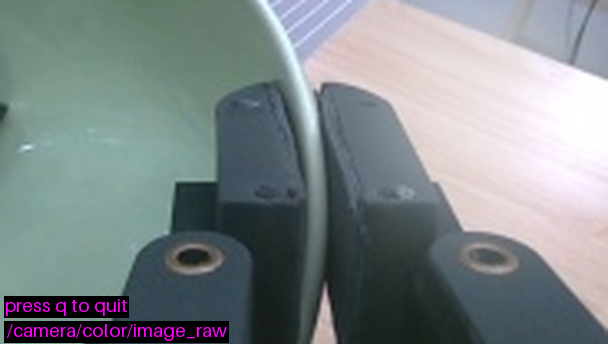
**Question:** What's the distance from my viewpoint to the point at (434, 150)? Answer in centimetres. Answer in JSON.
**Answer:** {"estimate_cm": 40.6}

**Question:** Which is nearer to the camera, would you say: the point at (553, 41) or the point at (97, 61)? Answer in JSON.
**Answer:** {"estimate": "point at (97, 61)"}

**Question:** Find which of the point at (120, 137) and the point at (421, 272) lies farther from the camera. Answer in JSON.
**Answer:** {"estimate": "point at (120, 137)"}

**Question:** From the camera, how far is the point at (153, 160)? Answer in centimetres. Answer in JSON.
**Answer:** {"estimate_cm": 15.1}

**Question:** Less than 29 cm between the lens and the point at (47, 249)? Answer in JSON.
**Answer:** {"estimate": true}

